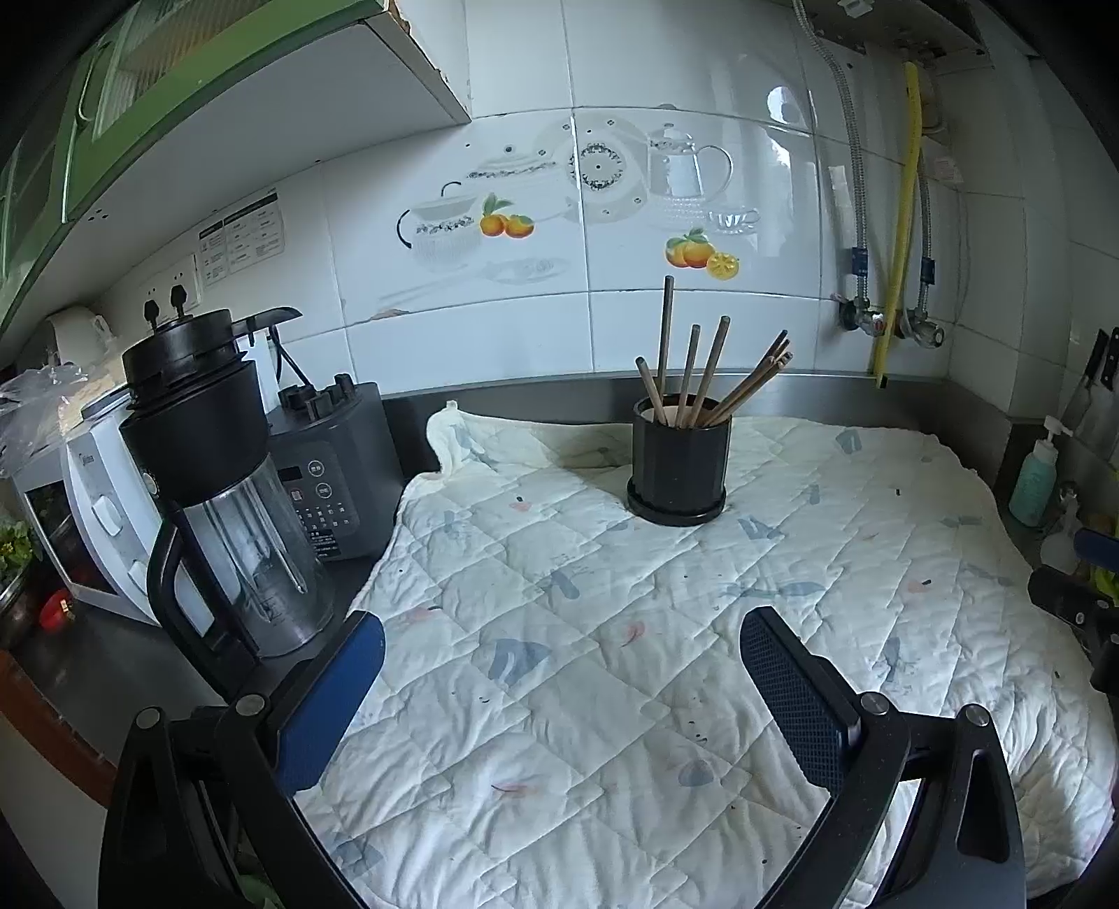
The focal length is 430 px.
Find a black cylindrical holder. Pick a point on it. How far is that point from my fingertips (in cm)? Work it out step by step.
Where the fingertips would meet: at (559, 597), depth ~ 13.1 cm
Black cylindrical holder: at (678, 481), depth ~ 42.3 cm
Ahead = object depth - fingertip depth = 42.3 - 13.1 = 29.2 cm
Right of the fingertips ~ 11.9 cm
Down from the fingertips ~ -3.9 cm
Total distance = sqrt(ahead**2 + right**2 + down**2) = sqrt(29.2**2 + 11.9**2 + (-3.9)**2) = 31.8 cm
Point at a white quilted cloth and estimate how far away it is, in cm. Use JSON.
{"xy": [565, 733], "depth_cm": 25.0}
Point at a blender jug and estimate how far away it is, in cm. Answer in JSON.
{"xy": [196, 427], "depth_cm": 22.2}
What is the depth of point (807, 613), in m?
0.31
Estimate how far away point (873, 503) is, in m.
0.43
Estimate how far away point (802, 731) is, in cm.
7.0
